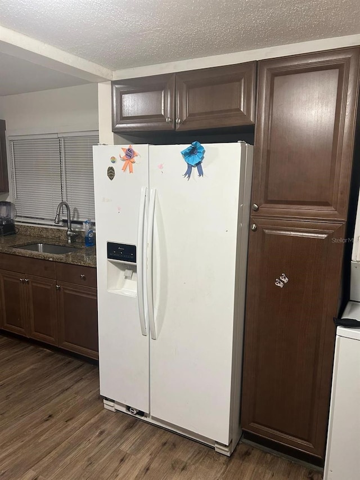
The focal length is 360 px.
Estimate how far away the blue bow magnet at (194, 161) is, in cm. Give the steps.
Endpoints: (189, 145), (188, 179)
Physical size ~ 18.2 cm
Size in pixels = sqrt((189 - 188)**2 + (179 - 145)**2) = 34 px
Distance = focal length * physical size / size in pixels = 360 * 18.2 / 34 = 192.7 cm
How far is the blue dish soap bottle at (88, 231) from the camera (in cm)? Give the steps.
Endpoints: (88, 219), (90, 246)
Physical size ~ 24.9 cm
Size in pixels = sqrt((90 - 88)**2 + (246 - 219)**2) = 27 px
Distance = focal length * physical size / size in pixels = 360 * 24.9 / 27 = 332.0 cm
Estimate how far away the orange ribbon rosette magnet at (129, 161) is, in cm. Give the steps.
Endpoints: (131, 145), (124, 172)
Physical size ~ 16.4 cm
Size in pixels = sqrt((131 - 124)**2 + (172 - 145)**2) = 28 px
Distance = focal length * physical size / size in pixels = 360 * 16.4 / 28 = 210.9 cm
